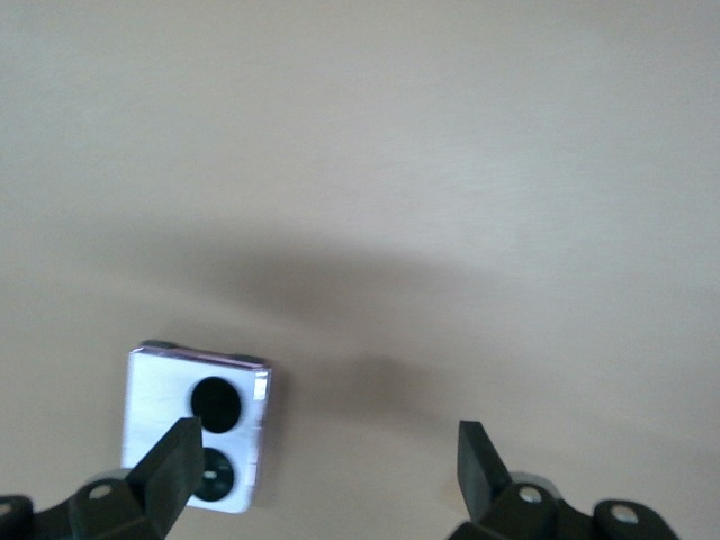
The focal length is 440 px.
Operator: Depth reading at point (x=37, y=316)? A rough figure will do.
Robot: roughly 254 mm
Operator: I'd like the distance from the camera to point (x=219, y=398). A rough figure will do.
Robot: roughly 231 mm
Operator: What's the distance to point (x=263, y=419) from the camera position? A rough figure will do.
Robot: roughly 238 mm
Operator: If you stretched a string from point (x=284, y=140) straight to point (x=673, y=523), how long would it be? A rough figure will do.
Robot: roughly 297 mm
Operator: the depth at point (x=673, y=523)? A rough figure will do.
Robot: roughly 236 mm
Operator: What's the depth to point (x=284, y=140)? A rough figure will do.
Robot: roughly 235 mm
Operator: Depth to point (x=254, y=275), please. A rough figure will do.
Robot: roughly 242 mm
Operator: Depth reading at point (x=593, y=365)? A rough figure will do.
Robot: roughly 232 mm
